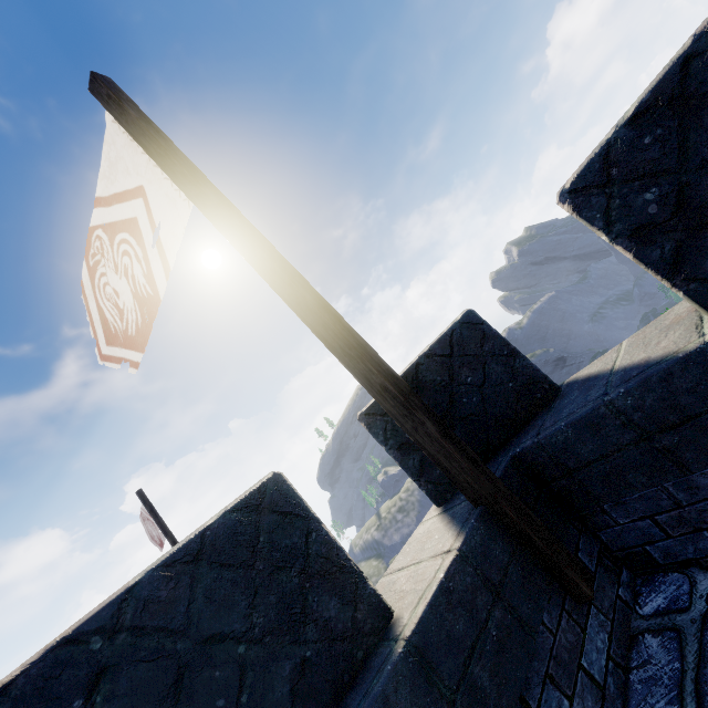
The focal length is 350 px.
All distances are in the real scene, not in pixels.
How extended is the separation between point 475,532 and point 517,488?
518 millimetres

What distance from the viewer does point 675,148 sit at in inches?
63.9

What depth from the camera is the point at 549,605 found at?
6.25 feet

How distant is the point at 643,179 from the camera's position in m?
1.73

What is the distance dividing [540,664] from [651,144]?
8.30ft

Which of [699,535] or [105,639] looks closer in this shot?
[105,639]

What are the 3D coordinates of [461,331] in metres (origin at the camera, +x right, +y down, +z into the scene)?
(0.91, -0.19, 2.98)

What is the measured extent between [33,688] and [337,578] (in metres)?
1.20

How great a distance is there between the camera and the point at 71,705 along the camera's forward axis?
4.11 feet

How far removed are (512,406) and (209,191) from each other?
2.93 metres

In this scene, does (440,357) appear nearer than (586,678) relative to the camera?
No

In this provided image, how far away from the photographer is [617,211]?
1.84 meters

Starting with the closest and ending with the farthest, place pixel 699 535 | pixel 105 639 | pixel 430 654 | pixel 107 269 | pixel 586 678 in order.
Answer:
pixel 105 639
pixel 430 654
pixel 586 678
pixel 699 535
pixel 107 269

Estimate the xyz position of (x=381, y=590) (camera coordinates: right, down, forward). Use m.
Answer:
(0.18, 1.54, 2.31)

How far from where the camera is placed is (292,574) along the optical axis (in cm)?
176

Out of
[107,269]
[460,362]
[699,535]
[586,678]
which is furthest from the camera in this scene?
[107,269]

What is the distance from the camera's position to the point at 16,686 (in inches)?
48.4

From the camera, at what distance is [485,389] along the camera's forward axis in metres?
2.87

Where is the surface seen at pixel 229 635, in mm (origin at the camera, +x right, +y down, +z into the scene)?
(-538, 1217, 1530)

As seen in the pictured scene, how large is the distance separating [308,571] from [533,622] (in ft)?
3.87

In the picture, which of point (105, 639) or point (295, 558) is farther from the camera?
point (295, 558)

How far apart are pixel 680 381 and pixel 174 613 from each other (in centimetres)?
255

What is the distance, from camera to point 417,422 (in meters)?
2.24
